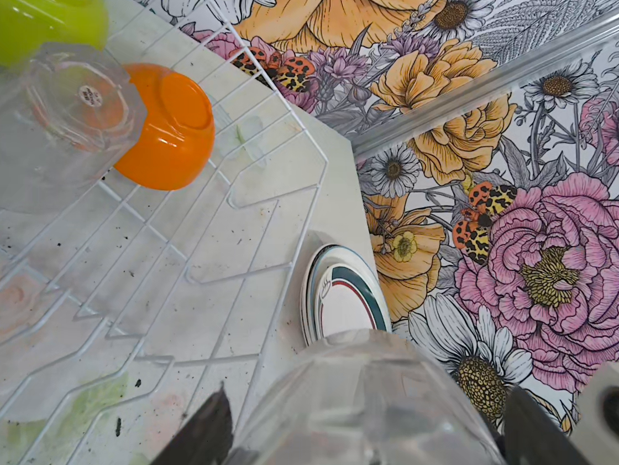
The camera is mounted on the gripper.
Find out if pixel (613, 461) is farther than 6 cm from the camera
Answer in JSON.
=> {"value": true}
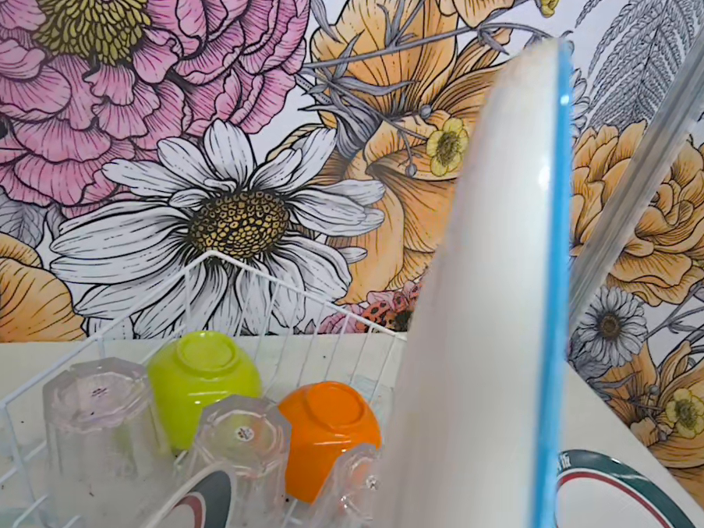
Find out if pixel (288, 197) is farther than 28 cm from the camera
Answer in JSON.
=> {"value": true}
